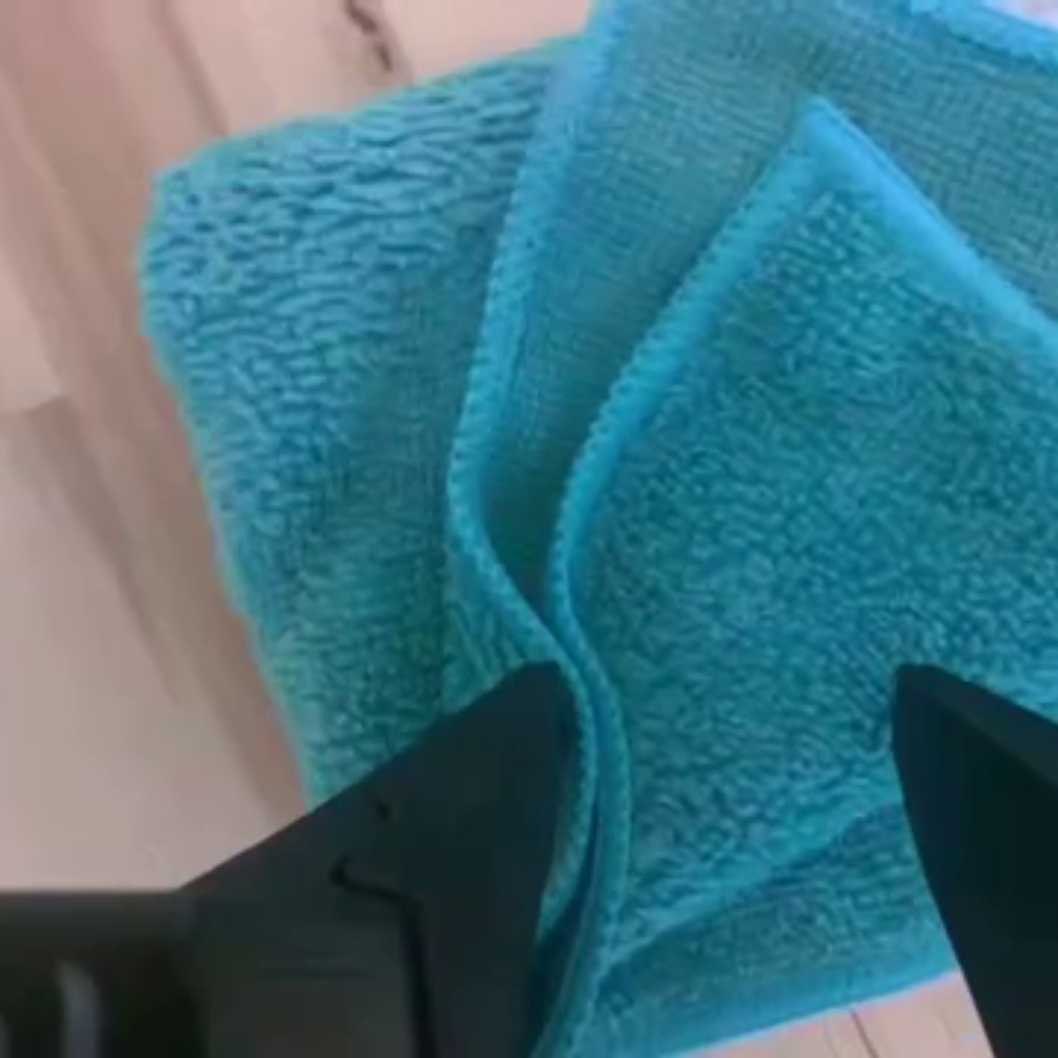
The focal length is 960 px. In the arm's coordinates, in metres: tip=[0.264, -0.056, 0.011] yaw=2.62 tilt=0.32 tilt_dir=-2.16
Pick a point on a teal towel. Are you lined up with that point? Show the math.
Teal towel: at (874, 504)
Going straight down, the gripper lands at: (722, 681)
Offset right in the image: about 0.018 m
Offset up in the image: about 0.023 m
Image right, in the arm's axes = (cos(yaw), sin(yaw)) = (cos(2.62), sin(2.62)) = (-0.867, 0.498)
Image up, in the arm's axes = (-sin(yaw), cos(yaw)) = (-0.498, -0.867)
Move = offset right * image right + offset up * image up = 0.018 * (-0.867, 0.498) + 0.023 * (-0.498, -0.867) = (-0.027, -0.011) m
Goal = tip + move = (0.264, -0.056) + (-0.027, -0.011) = (0.237, -0.067) m
Distance to move = sqrt((-0.027)^2 + (-0.011)^2) = 0.029 m
Lined up (within 0.02 m)? 0.029 >= 0.02, so no
